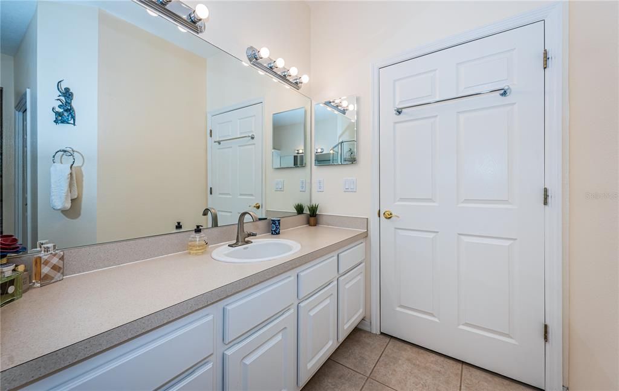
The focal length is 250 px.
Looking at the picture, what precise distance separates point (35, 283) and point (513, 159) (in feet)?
7.39

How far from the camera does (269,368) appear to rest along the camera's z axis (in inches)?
41.5

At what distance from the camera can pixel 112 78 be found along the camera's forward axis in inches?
41.9

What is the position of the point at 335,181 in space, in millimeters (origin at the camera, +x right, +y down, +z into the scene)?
(225, -121, 2125)

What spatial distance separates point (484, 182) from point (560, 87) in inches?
23.2

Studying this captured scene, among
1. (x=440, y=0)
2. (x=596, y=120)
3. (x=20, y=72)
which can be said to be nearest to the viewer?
(x=20, y=72)

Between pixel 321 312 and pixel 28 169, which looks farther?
pixel 321 312

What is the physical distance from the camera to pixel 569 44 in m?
1.30

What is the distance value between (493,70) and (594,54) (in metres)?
0.41

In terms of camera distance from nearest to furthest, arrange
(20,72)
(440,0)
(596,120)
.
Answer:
(20,72), (596,120), (440,0)

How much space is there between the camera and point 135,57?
1146 millimetres

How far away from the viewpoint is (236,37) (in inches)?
63.9

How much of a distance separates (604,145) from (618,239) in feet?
1.50

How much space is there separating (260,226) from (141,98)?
1007mm

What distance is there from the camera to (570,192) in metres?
1.31

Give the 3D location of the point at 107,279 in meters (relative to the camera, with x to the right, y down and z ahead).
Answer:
(-0.74, 0.31, 0.91)

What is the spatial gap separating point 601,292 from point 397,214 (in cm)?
105

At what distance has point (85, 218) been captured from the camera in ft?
3.30

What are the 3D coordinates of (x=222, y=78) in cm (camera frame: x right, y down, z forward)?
(-53, -72, 153)

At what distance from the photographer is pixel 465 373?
1.53 meters

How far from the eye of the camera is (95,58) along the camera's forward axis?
1.02 m

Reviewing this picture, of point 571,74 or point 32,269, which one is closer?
point 32,269
